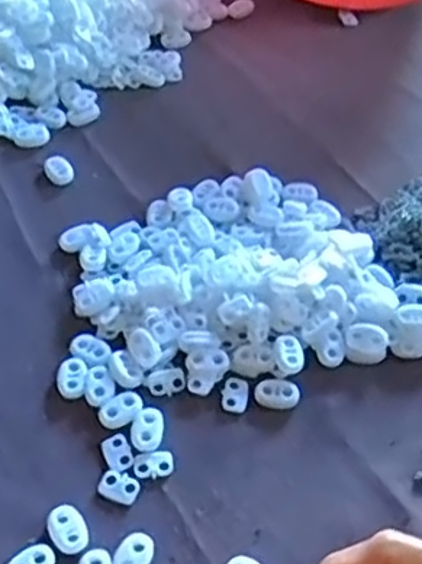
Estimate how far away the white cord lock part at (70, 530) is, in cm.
37.0
